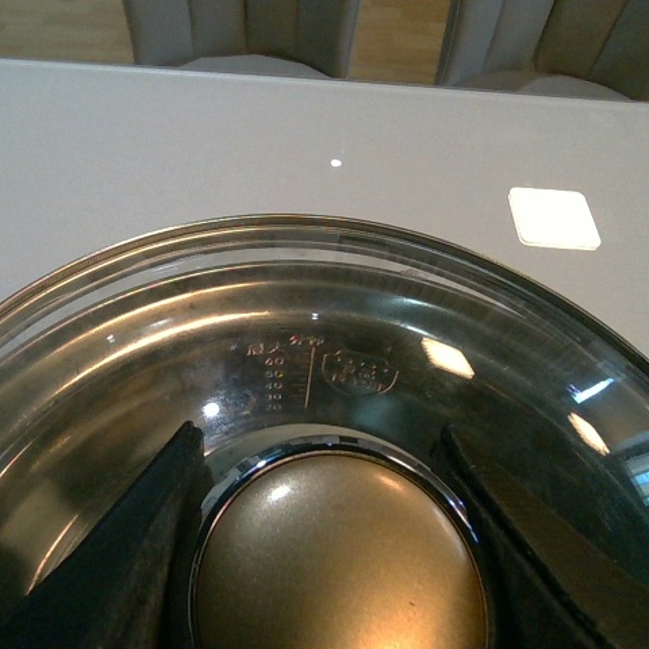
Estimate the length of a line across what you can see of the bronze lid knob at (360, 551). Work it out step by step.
True size ~ 3.9 cm
Endpoints: (204, 551), (471, 551)
Size in pixels = 471 - 204 = 267 px
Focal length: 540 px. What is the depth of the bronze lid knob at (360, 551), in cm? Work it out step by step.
Distance = focal length * true size / size in pixels = 540 * 3.9 / 267 = 7.9 cm
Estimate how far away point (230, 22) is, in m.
1.133
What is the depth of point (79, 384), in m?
0.163
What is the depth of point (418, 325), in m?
0.175
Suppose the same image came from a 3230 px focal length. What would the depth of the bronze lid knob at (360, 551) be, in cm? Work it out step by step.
Distance = focal length * true size / size in pixels = 3230 * 3.9 / 267 = 47.2 cm
